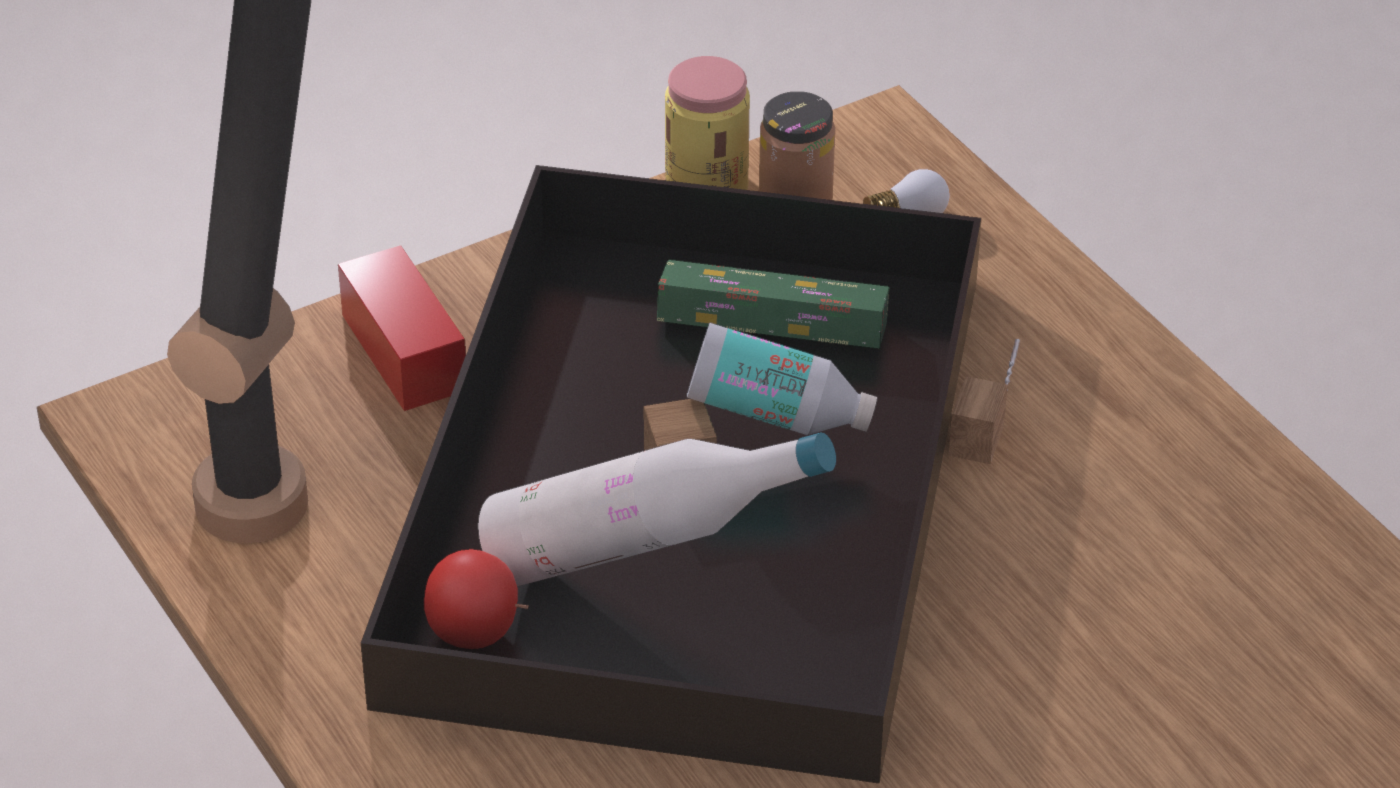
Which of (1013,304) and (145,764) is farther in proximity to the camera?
(145,764)

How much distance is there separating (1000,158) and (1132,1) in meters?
0.394

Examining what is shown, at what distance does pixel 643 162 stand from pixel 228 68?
5.655 feet

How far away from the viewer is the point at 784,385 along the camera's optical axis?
2.653 meters

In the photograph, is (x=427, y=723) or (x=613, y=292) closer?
(x=427, y=723)

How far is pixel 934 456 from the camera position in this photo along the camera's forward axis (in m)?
2.614

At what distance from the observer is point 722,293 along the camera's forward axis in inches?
110.60

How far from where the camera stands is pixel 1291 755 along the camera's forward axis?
2476 millimetres

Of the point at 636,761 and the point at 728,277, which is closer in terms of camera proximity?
the point at 636,761

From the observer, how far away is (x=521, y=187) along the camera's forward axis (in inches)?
157.43

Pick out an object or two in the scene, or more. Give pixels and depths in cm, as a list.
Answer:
- bottle (775,384): 265.3 cm
- jar (707,123): 289.5 cm

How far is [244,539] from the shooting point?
2635 mm

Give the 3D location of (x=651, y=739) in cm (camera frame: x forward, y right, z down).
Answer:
(246.8, -3.7, 26.3)

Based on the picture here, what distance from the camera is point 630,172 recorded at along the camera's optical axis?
4022 millimetres

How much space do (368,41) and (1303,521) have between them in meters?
1.900

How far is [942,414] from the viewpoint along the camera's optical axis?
265.1 cm

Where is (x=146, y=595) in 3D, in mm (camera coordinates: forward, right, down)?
(3472, -592, 216)

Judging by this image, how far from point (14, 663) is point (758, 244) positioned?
3.298ft
